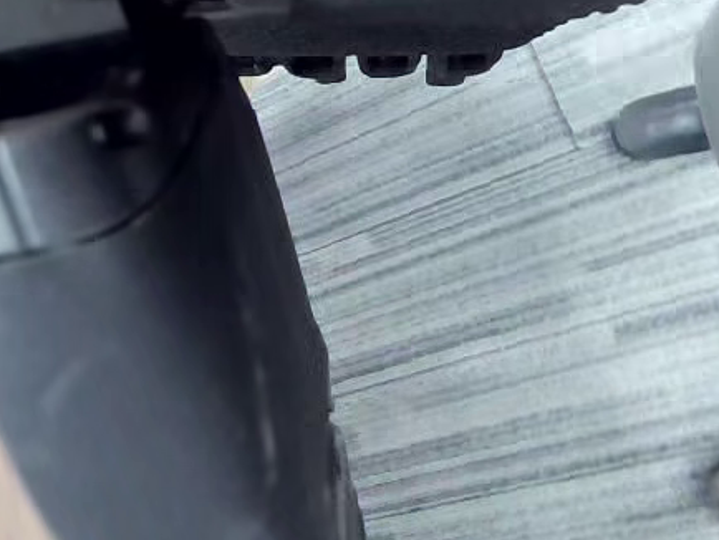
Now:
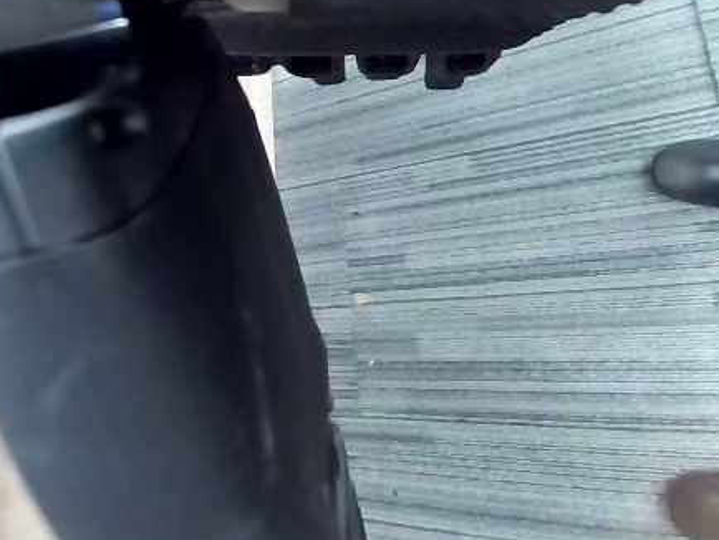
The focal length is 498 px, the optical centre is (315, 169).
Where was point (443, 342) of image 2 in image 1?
[382, 432]
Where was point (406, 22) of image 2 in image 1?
on the gripper
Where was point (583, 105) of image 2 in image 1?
[459, 170]
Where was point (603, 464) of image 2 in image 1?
[556, 524]
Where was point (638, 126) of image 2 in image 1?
[511, 184]
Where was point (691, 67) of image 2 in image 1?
[544, 121]
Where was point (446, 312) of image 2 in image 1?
[378, 400]
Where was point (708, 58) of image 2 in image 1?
[556, 111]
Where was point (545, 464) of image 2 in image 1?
[504, 537]
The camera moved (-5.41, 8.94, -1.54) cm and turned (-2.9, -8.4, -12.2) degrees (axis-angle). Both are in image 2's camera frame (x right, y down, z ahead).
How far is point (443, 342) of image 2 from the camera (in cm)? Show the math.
Match in image 1: (382, 432)
Lens distortion: small
With the camera's turn undone = (382, 432) rotated by (2.9, 8.4, 12.2) degrees = (400, 422)
Disparity in y = 422 - 342 = 80 px
Pixels from centre = 422 - 169 = 253 px
Depth = (focal length * move down - pixels from centre * move ahead) / disparity = (498 * 8.94 - 253 * (-1.54)) / 80 = (4452.12 - (-389.62)) / 80 = 4841.74 / 80 = 60.5 cm
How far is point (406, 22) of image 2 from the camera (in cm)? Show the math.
Match in image 1: it moves with the camera, so can't triangulate
Depth: about 6.5 cm
